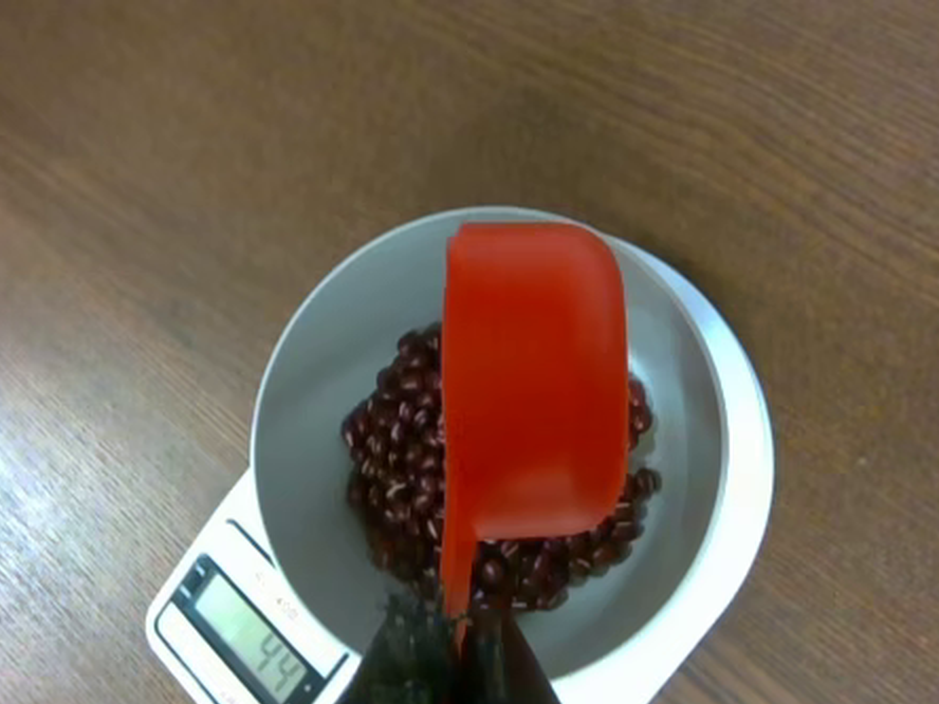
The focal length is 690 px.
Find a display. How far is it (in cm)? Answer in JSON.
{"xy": [225, 609], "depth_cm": 24.9}
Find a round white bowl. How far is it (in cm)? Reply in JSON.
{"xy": [375, 299], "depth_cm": 20.0}
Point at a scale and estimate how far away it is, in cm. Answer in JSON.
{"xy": [263, 669], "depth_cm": 24.1}
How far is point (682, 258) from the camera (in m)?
0.251
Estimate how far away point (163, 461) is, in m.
0.290
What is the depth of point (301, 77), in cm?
31.4
